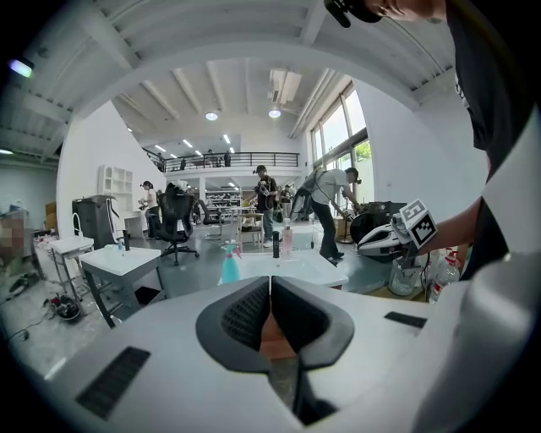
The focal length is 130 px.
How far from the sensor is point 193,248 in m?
2.33

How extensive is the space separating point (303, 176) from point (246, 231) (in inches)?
215.19

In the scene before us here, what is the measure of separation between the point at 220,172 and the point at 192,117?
3.93 m

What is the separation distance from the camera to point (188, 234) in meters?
1.74

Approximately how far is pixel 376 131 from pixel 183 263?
4471mm

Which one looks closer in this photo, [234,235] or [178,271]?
[178,271]

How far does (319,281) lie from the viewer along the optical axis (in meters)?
0.55

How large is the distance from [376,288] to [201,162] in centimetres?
860.3

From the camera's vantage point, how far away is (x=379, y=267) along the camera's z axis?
1.41 metres

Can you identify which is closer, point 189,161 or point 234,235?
point 234,235

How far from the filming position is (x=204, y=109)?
5.24 metres

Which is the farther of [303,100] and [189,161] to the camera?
[189,161]

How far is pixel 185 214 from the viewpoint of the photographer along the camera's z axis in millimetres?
1688

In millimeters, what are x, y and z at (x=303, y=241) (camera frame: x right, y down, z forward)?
(742, 573, 2803)

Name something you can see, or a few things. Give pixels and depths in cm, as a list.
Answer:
- spray bottle [230,264]: 51.8 cm

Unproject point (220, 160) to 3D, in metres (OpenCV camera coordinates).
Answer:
(-2.811, -3.102, 6.489)

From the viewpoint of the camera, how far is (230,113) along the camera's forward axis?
5.76 m

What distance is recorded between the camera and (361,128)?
107.03 inches
